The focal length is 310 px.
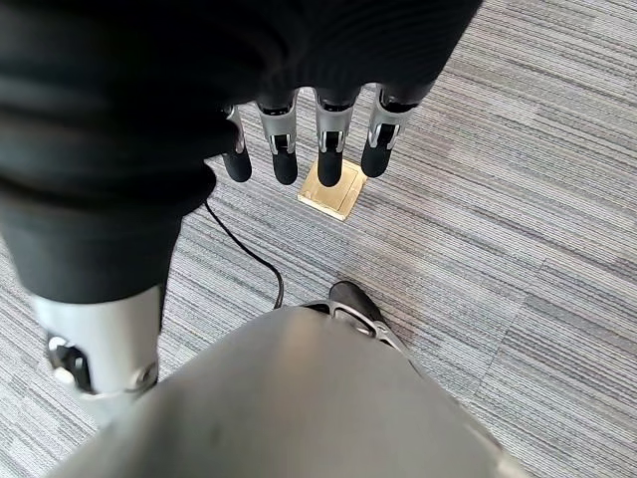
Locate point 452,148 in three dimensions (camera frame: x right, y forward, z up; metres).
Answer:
(0.263, 0.550, 0.185)

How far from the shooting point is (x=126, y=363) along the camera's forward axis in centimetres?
8.0

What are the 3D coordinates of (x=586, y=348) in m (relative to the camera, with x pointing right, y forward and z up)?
(0.453, 0.494, -0.149)

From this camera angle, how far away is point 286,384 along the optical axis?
8.1 centimetres

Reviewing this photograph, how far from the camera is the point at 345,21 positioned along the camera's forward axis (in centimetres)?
6.1

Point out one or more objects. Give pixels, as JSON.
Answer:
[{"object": "small brass floor plate", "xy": [338, 200]}]

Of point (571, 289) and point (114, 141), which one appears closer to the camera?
point (114, 141)

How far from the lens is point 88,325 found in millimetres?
71

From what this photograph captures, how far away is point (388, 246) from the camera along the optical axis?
0.555 meters

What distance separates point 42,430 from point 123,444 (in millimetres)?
835

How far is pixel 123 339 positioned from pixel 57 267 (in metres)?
0.024

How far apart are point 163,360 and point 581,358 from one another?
726 mm

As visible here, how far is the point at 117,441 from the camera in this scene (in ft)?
0.282

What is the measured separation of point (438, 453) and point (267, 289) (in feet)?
1.572

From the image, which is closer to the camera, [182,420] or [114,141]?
[114,141]

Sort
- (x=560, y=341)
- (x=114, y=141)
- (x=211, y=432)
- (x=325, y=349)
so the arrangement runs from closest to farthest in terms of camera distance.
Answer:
(x=114, y=141)
(x=211, y=432)
(x=325, y=349)
(x=560, y=341)

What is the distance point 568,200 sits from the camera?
20.20 inches

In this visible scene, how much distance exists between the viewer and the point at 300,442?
85 mm
